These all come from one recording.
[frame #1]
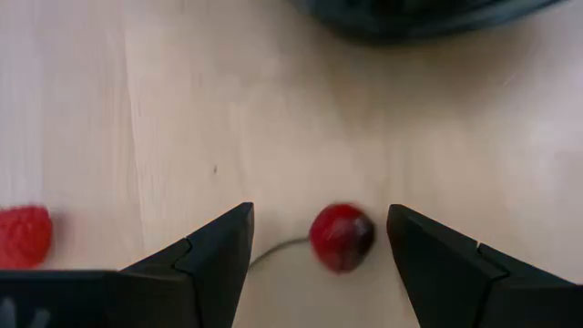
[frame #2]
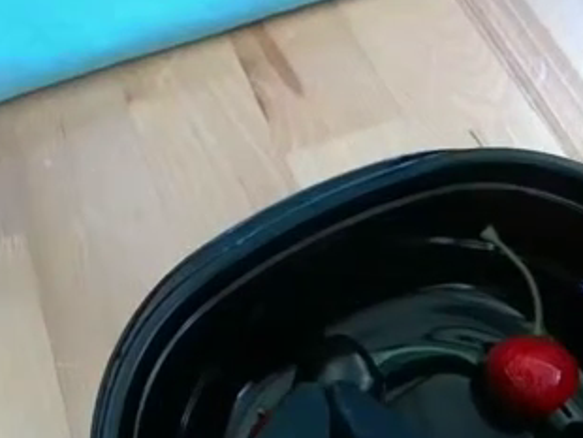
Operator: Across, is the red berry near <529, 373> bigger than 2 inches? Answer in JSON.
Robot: {"answer": false}
